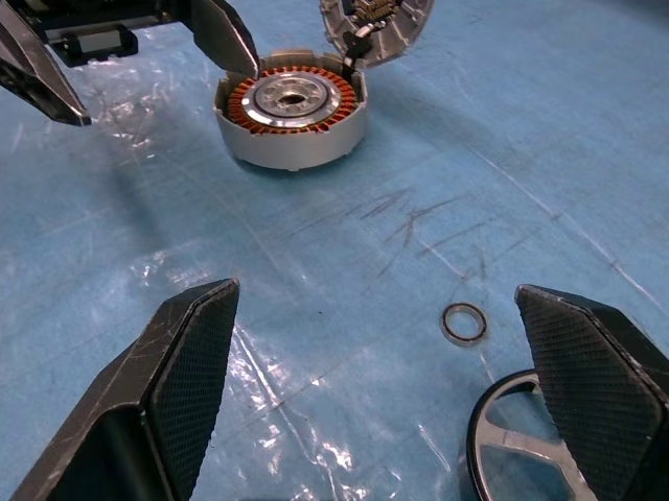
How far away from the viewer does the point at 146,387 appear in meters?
0.062

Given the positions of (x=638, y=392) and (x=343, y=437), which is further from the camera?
(x=343, y=437)

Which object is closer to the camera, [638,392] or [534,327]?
[638,392]

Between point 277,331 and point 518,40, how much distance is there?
1.112 ft

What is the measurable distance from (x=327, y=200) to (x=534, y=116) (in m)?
0.164

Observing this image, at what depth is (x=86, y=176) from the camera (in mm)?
256

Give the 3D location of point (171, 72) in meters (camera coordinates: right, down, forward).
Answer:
(-0.131, -0.149, 0.335)

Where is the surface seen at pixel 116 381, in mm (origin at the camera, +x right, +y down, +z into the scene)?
(-34, 20, 64)

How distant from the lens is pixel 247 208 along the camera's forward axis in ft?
0.769

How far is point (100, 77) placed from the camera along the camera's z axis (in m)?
0.331

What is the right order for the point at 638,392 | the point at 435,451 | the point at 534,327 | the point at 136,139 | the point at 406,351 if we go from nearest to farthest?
the point at 638,392 → the point at 534,327 → the point at 435,451 → the point at 406,351 → the point at 136,139

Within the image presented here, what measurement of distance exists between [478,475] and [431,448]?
18 millimetres

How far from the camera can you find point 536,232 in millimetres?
218

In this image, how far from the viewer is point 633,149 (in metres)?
0.259

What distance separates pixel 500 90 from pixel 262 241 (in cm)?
21.7

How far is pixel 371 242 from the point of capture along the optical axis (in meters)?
0.216

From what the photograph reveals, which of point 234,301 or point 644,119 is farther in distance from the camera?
point 644,119

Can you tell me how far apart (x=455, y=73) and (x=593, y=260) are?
0.617ft

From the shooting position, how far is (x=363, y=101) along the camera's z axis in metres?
0.238

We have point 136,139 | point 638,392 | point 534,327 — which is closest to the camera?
point 638,392

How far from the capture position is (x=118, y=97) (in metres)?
0.311

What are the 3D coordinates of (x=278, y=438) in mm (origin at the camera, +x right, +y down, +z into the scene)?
(-20, 71, 156)

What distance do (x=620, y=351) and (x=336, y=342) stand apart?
12.3cm
